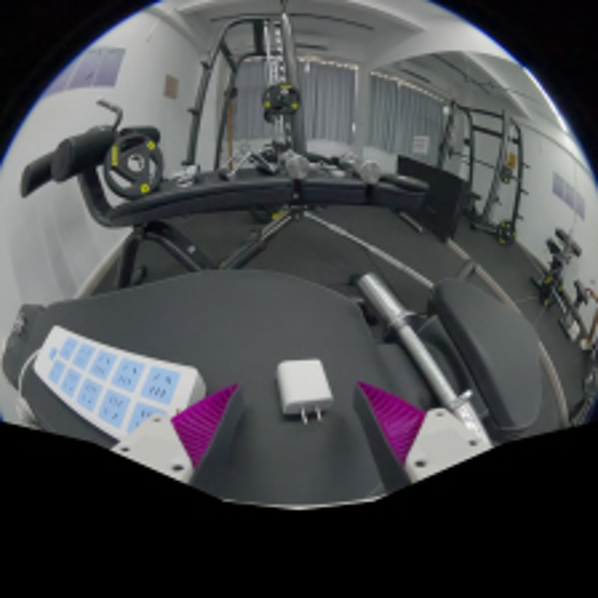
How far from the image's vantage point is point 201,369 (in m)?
0.224

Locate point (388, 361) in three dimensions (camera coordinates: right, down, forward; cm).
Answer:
(13.2, 9.4, 32.1)

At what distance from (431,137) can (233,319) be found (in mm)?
5588

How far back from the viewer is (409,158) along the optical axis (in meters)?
2.169

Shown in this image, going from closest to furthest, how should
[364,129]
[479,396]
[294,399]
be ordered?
[294,399] < [479,396] < [364,129]

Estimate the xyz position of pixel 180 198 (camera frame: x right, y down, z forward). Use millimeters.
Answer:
(-347, -290, 573)

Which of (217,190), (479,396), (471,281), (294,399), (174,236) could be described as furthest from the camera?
(471,281)

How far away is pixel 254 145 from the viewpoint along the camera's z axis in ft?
11.316

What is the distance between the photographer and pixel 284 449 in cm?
16.8

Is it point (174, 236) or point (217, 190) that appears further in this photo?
point (174, 236)

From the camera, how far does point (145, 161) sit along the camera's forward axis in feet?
1.820

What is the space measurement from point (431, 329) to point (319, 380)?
0.873 ft

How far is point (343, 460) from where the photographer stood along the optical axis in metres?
0.162

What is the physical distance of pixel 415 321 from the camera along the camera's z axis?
1.177ft

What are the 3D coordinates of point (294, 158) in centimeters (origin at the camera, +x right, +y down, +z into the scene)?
(-1.3, -43.0, 63.0)

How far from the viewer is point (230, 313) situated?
0.290 meters

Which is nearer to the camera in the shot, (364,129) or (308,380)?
(308,380)

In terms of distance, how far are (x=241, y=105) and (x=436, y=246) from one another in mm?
3810

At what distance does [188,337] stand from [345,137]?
15.053 feet

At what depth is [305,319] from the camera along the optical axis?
29.5cm

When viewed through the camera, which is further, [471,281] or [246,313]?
[471,281]

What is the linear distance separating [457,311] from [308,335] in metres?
0.266

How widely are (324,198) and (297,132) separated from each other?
142.5 cm
